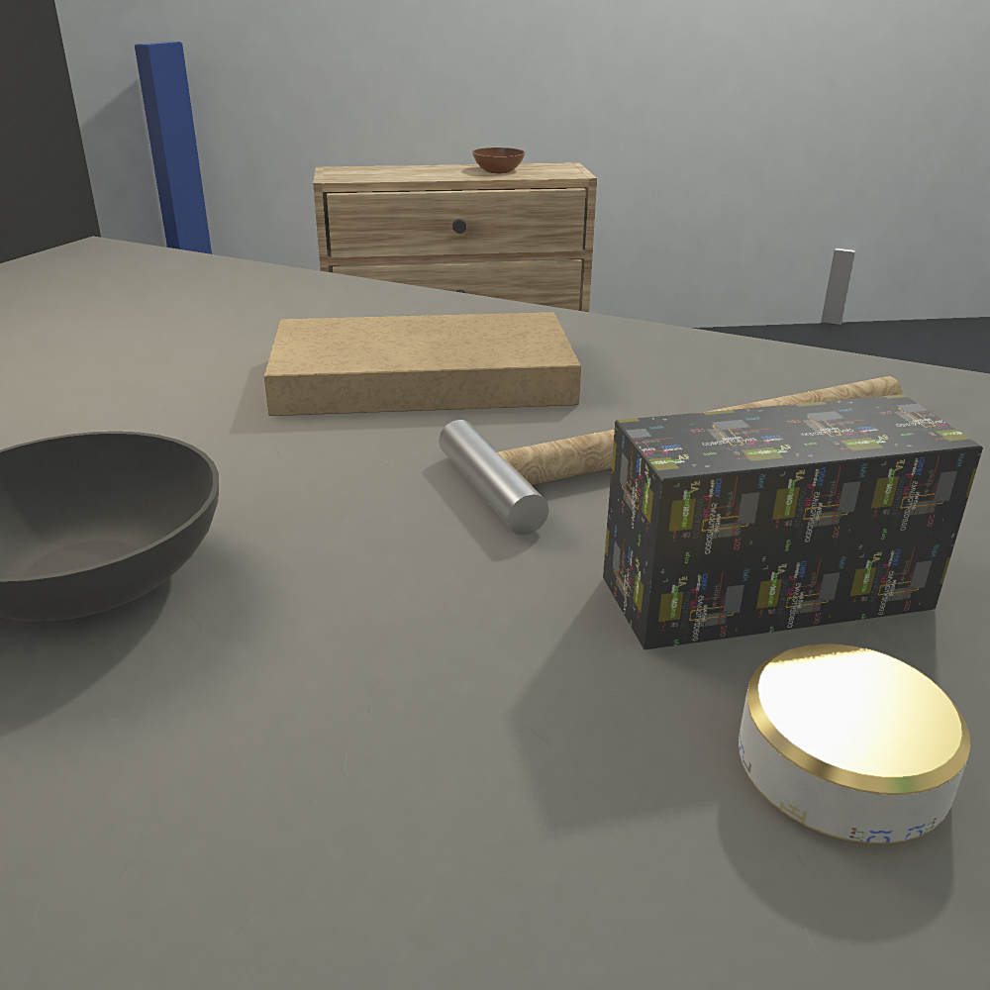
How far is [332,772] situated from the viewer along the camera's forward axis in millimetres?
389

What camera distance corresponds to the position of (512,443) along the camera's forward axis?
2.157 feet

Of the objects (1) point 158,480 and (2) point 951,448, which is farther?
(1) point 158,480

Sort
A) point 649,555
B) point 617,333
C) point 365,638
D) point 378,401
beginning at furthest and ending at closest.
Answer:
1. point 617,333
2. point 378,401
3. point 365,638
4. point 649,555

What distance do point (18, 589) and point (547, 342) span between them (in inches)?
17.30

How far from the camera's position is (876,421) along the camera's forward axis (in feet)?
1.534

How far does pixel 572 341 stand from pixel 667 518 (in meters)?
0.437

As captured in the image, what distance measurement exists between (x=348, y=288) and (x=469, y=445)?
42.8 centimetres

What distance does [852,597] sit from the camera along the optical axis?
473 millimetres

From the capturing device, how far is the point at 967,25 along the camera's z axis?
281.0cm

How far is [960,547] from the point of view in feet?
1.785

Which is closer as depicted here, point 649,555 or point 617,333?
point 649,555

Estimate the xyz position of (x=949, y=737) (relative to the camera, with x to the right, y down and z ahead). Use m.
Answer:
(0.175, 0.093, 0.361)

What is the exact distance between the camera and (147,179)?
272.3cm

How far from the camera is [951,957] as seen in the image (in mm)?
319

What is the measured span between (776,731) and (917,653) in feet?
0.450

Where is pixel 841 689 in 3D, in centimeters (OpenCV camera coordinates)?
(14.1, 7.9, 38.5)
